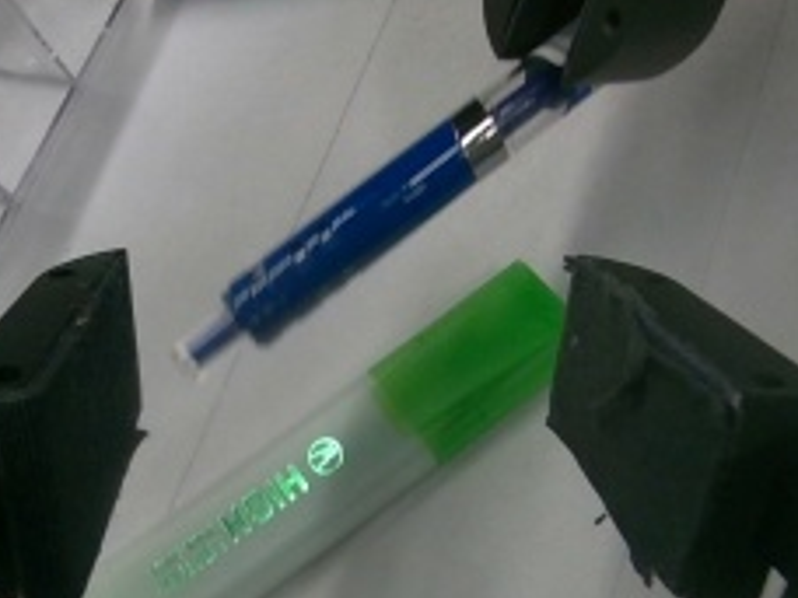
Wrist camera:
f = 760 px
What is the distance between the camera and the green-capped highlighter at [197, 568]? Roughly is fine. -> ~6 in
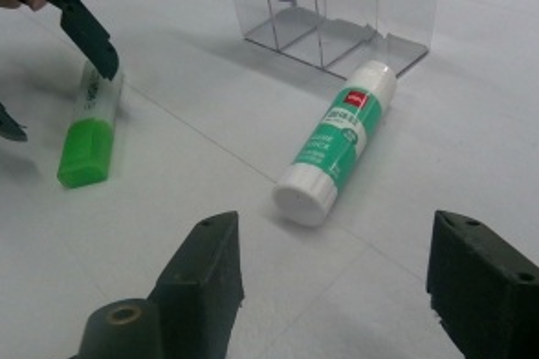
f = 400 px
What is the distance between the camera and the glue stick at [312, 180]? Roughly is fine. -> ~6 in
